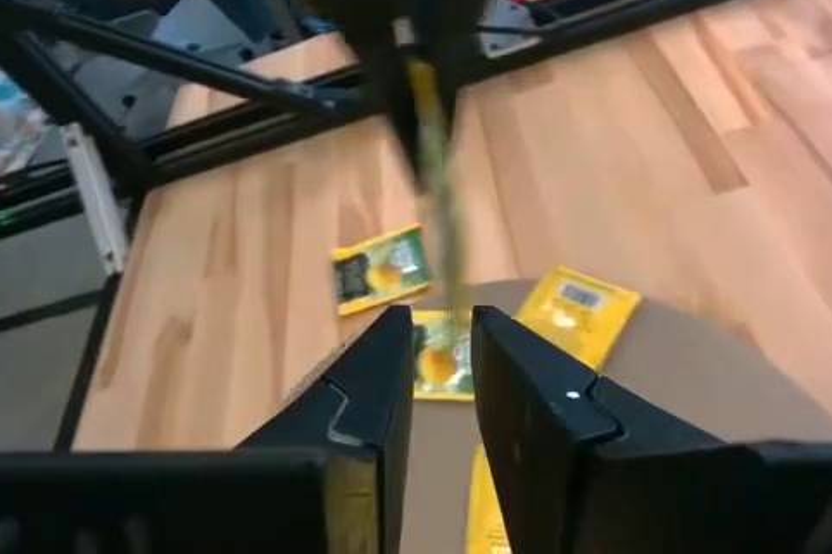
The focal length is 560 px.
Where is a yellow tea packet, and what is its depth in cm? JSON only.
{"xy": [579, 309], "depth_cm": 36.1}
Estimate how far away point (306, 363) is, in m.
0.416
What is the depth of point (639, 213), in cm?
39.8
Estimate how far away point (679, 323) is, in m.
0.341
